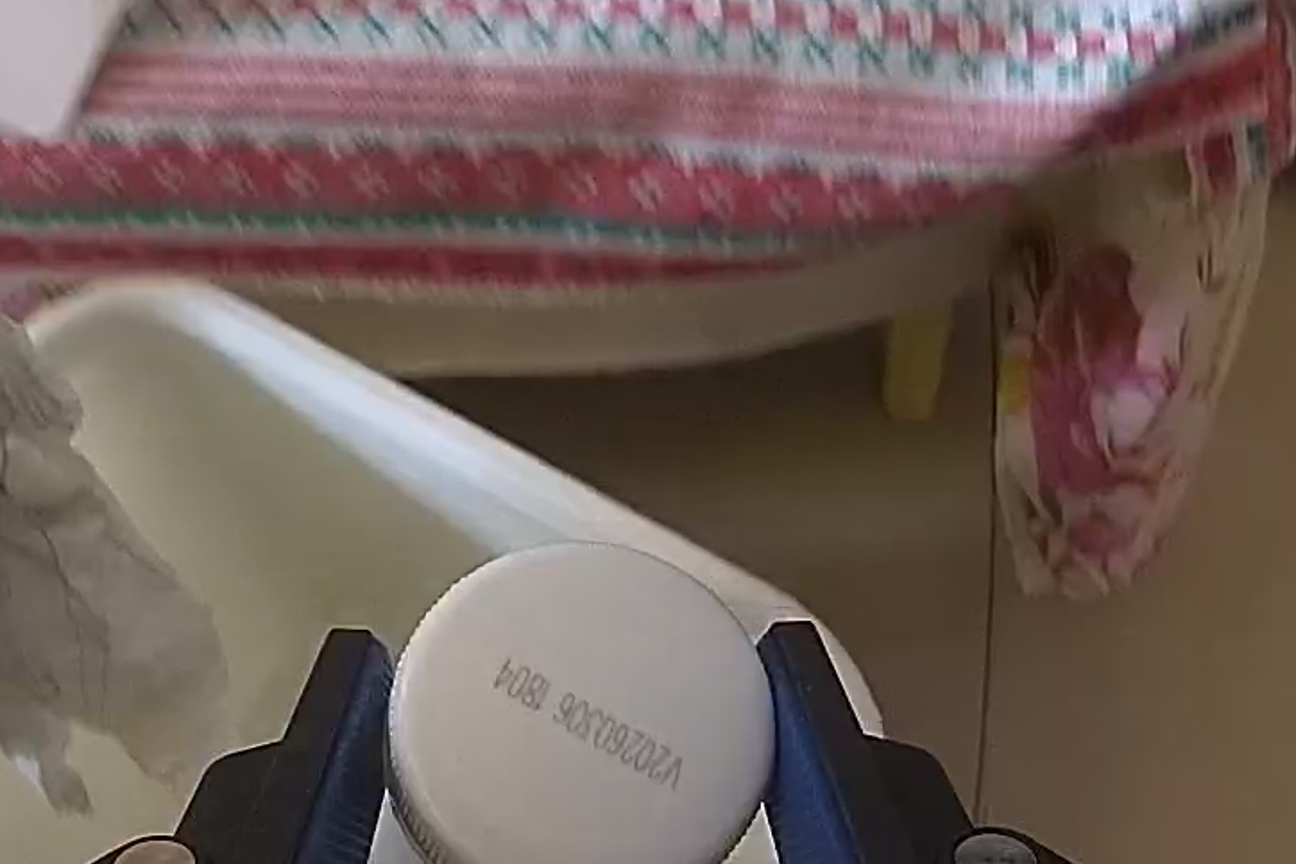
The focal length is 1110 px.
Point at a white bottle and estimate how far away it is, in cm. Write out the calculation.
Location: (577, 728)
Endpoints: (387, 731), (768, 777)
Apparent span = sqrt((768 - 387)^2 + (777 - 731)^2) = 384 px
Actual span: about 3.8 cm
Depth = focal length * actual span / apparent span = 1110 * 3.8 / 384 = 11.0 cm
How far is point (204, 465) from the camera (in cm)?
27.1
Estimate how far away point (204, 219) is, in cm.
22.9
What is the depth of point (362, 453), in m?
0.251
